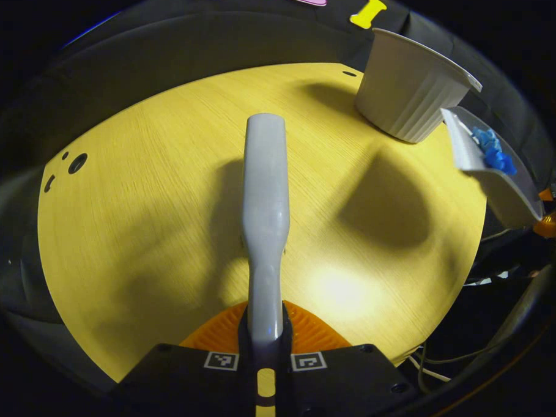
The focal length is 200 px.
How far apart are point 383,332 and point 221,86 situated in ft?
1.861

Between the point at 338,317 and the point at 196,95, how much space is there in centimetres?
48.6

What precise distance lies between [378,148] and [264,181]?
0.273 m

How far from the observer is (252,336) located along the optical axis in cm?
8.7

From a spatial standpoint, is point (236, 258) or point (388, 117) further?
point (388, 117)

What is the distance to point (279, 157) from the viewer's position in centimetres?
14.7

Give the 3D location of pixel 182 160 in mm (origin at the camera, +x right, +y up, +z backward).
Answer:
(-128, 76, -236)

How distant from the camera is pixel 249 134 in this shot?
154mm

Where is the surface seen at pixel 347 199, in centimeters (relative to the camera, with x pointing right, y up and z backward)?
(9.0, 1.4, -24.3)

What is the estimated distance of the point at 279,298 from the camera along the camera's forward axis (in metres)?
0.105

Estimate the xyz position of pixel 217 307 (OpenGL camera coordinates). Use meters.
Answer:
(-0.059, -0.111, -0.164)

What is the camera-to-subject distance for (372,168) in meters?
0.278

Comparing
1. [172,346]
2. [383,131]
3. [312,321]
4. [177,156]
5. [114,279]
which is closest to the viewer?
[172,346]

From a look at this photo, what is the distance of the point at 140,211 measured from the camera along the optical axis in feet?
0.641

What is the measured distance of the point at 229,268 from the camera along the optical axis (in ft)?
0.609

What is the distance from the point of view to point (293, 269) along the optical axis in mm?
196

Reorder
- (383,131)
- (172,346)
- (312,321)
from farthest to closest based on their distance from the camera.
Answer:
1. (383,131)
2. (312,321)
3. (172,346)

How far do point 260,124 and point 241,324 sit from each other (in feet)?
0.569

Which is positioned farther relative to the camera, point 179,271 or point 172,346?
point 179,271

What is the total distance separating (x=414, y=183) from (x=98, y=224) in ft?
1.615

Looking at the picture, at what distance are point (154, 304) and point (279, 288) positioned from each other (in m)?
0.150

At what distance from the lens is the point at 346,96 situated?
38.1 cm

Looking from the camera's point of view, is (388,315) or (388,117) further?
(388,117)
